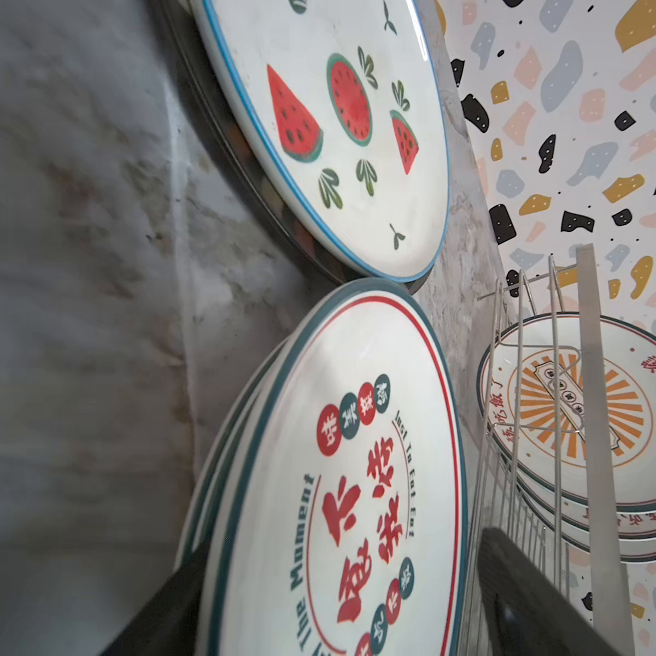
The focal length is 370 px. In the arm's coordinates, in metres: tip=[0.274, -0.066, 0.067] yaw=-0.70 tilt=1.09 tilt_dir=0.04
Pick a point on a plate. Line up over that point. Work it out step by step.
Plate: pixel (324, 69)
Going straight down, the gripper lands at: (273, 539)
Offset right in the image: about 0.036 m
Offset up in the image: about 0.187 m
Image right, in the arm's axes = (cos(yaw), sin(yaw)) = (cos(-0.70), sin(-0.70)) = (0.765, -0.644)
Image up, in the arm's axes = (-sin(yaw), cos(yaw)) = (0.644, 0.765)
Move = offset right * image right + offset up * image up = 0.036 * (0.765, -0.644) + 0.187 * (0.644, 0.765) = (0.148, 0.120) m
Target = tip + move = (0.274, -0.066) + (0.148, 0.120) = (0.422, 0.054) m
Length of the move = sqrt(0.148^2 + 0.120^2) = 0.191 m
Lined up before the move (within 0.02 m)? 0.191 >= 0.02, so no
